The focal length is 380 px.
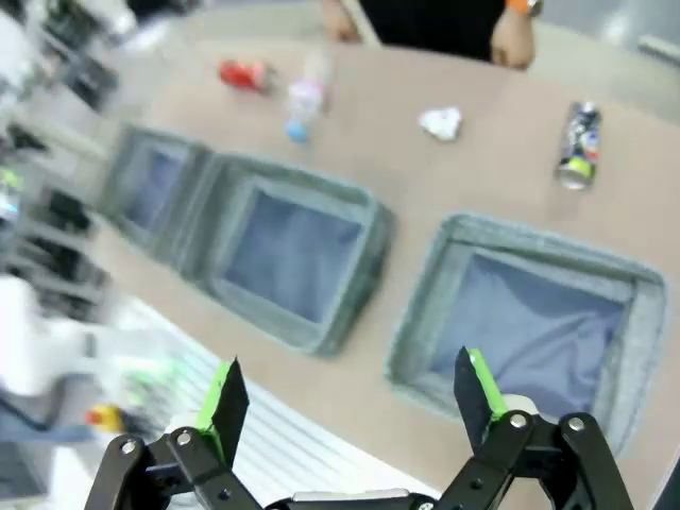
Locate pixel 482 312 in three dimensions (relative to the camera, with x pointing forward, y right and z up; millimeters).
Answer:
(453, 176, -59)

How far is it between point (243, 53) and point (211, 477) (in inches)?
34.77

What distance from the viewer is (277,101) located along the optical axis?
26.90 inches

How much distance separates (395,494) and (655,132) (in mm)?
606

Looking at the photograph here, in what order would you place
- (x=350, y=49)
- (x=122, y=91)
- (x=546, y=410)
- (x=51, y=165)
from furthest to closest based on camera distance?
(x=122, y=91) → (x=51, y=165) → (x=350, y=49) → (x=546, y=410)

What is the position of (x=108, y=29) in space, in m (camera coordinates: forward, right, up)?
(3.345, -2.666, 2.727)

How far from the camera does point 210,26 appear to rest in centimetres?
250.6

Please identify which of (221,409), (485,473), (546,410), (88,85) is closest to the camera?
(485,473)

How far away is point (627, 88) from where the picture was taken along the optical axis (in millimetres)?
1250

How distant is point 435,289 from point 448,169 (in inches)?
6.81

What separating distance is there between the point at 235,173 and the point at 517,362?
0.499 metres

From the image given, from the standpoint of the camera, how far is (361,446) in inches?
18.78

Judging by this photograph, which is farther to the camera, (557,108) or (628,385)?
(557,108)

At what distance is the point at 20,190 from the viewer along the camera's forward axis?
147.7 centimetres

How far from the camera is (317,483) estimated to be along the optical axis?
0.625 meters

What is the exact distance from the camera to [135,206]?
0.781 metres

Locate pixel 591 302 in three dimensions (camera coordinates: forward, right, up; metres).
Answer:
(0.398, 0.302, -0.045)

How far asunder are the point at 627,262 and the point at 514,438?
0.367 meters

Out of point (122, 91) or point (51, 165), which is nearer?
point (51, 165)

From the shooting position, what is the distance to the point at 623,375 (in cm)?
31.6

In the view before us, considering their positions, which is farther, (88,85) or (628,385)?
(88,85)

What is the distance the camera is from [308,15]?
81.94 inches

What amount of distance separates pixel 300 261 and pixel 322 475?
38.5 centimetres
